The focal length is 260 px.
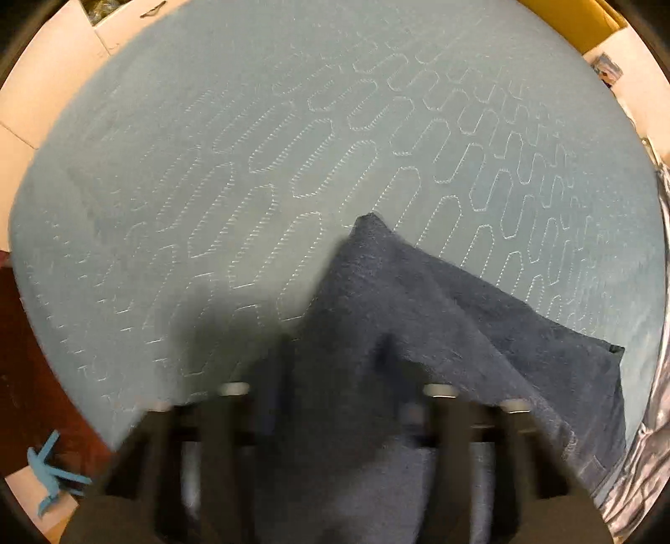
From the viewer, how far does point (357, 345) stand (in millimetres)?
137

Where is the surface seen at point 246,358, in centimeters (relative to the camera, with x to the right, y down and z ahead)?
(-5.6, 5.1, 14.1)

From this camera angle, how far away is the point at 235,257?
0.148 metres

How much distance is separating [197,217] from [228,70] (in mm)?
155

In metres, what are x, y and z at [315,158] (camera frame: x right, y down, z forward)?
(-0.016, -0.079, 0.161)

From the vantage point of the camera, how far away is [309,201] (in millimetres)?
156

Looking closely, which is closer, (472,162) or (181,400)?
(181,400)

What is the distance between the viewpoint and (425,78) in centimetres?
18.2

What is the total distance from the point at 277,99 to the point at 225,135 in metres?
0.051

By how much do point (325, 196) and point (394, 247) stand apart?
0.177 feet

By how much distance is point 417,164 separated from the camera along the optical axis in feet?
0.548

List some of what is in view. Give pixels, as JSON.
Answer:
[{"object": "pants", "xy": [419, 318]}, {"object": "shiny grey-blue cloth", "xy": [653, 419]}, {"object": "blue tape scrap", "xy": [50, 469]}]

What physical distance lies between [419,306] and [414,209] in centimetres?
6.5

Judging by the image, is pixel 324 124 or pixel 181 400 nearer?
pixel 181 400

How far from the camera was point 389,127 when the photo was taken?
16.9 centimetres

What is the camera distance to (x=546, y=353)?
0.149 m

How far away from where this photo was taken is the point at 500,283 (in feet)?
0.530
